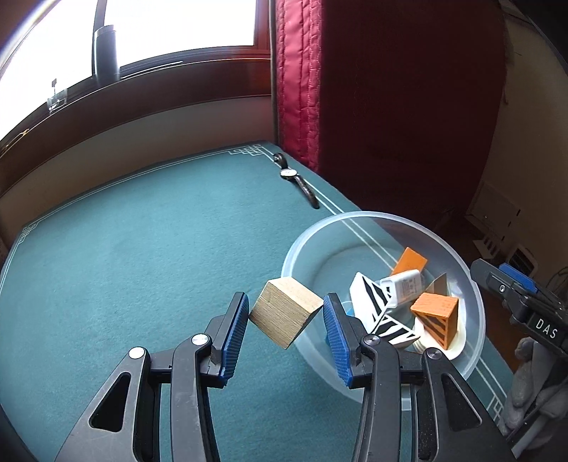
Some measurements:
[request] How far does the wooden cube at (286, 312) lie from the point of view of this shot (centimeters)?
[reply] The camera is 11.5 centimeters from the wooden cube at (286, 312).
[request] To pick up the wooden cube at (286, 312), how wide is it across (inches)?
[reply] Close to 1.3 inches.
